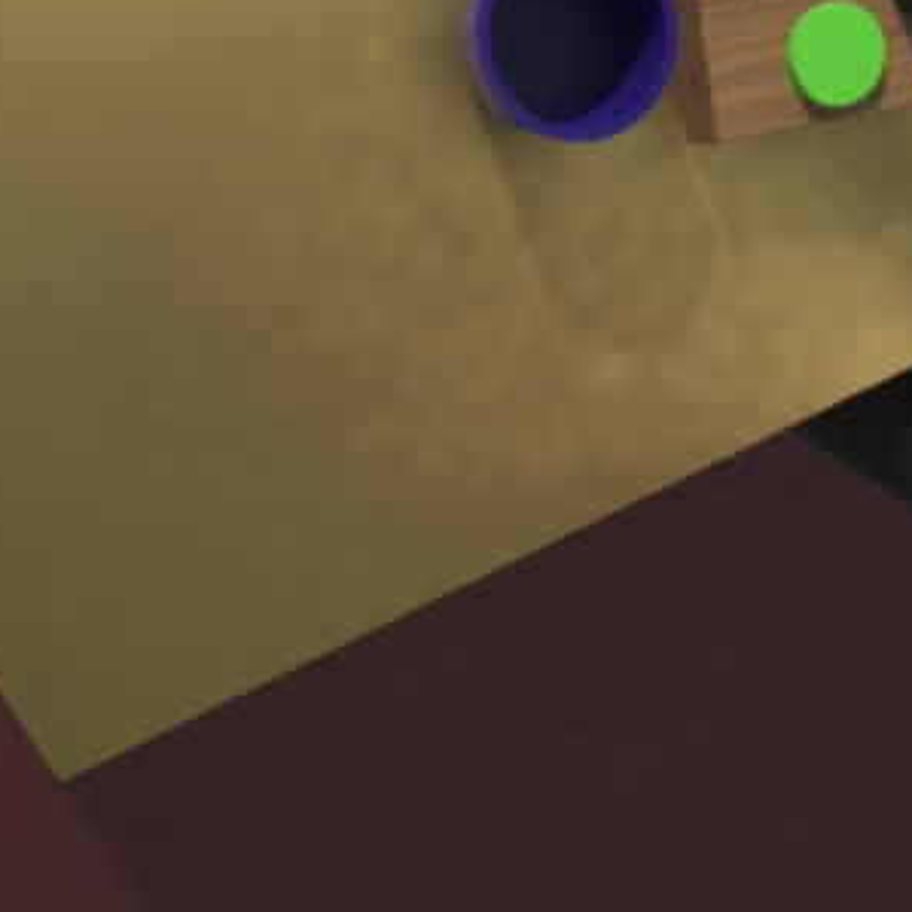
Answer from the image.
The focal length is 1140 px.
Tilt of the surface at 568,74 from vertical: 90 deg
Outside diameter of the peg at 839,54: 0.03 m
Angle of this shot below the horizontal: 72 deg
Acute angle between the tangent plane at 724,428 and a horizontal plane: 0 deg
